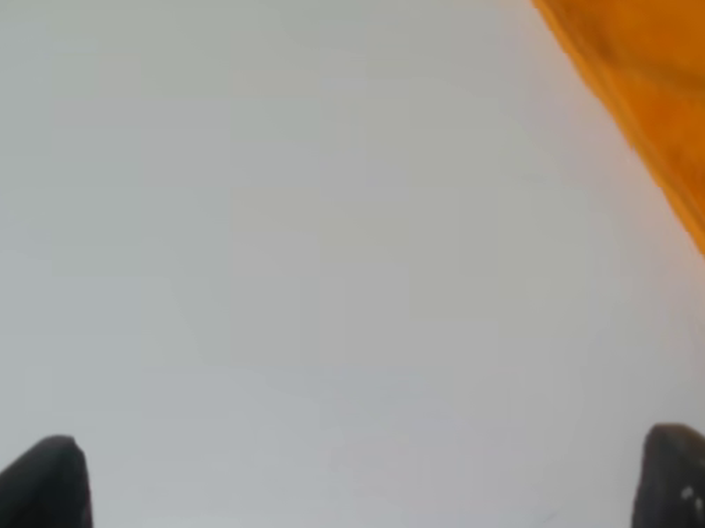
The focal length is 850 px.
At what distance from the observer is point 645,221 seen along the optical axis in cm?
33.6

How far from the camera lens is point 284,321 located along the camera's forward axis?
36.1 centimetres

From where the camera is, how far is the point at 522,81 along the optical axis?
368 millimetres

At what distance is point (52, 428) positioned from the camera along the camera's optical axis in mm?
374

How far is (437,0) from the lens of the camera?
0.390 meters

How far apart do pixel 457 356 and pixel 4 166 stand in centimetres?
24.9

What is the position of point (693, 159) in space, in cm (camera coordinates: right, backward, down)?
(13.2, -33.7, -4.0)

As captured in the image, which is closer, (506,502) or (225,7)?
(506,502)

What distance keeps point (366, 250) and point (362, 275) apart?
0.037ft

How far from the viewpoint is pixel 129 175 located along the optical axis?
1.326 feet

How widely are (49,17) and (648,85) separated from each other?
0.303 m

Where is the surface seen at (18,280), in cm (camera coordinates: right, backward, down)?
(-15.9, -40.2, 0.8)

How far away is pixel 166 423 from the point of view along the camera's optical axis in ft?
1.185

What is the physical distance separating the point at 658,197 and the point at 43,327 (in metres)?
0.273

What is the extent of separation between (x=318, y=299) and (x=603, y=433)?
0.405 ft

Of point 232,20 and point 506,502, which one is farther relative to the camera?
point 232,20

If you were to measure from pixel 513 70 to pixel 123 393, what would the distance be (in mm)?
220

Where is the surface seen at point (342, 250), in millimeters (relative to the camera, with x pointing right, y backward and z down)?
(-4, -364, -6)

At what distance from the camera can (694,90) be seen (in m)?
0.342

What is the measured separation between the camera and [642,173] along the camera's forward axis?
13.46 inches
